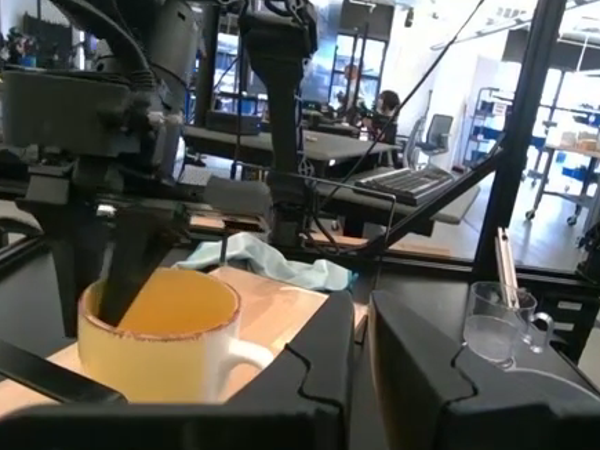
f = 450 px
Question: Can you tell how far point (462, 76) is from the camera? I need it in feet. Round it.
Answer: Point (462, 76) sits about 15ft away.

Question: Find the depth of point (562, 180). I need it in feet. Round it.
Answer: That's 14ft.

Question: Of the two, point (540, 42) and point (72, 360), which one is farther back?
Answer: Point (540, 42) lies farther out.

Question: Estimate the true distance between point (217, 76) and point (462, 76). I need it in feet. Round it.
Answer: Close to 13ft.

Question: Work out how far point (585, 15) is from the camera's viewpoint. I need it in feet. Round it.
Answer: 14ft or so.

Question: Answer this for the image: point (275, 322) closer to the camera than point (217, 76)?
Answer: Yes.

Question: Point (562, 180) is how far from point (275, 322)? I need it in feet. Round it.
Answer: Approximately 16ft.

